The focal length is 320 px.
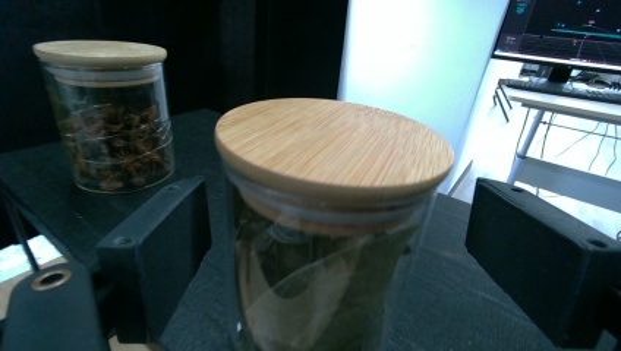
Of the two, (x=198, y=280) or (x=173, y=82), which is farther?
(x=173, y=82)

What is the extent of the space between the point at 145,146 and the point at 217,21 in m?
1.339

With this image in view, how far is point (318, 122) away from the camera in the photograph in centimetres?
10.1

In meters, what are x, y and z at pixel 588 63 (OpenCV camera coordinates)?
(1.155, -0.463, 1.312)

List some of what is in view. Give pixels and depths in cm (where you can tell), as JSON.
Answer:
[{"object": "black shelf", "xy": [467, 307], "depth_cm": 14.8}, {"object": "glass jar", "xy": [325, 240]}, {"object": "round wooden lid", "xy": [333, 146], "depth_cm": 8.4}]

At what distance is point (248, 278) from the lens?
97 mm

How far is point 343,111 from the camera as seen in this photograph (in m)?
0.112

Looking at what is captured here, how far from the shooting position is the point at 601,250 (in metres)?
0.061

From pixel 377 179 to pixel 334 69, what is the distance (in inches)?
60.70

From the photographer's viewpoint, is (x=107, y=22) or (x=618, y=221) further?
(x=618, y=221)

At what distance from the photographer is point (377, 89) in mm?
1701

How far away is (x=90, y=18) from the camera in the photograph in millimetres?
967

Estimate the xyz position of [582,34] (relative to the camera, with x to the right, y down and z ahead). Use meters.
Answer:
(1.106, -0.571, 1.284)

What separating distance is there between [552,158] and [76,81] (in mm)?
2058

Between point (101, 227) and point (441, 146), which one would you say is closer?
point (441, 146)

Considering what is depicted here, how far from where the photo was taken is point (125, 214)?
187 millimetres

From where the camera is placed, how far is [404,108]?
167.9 cm

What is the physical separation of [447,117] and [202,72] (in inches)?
46.60
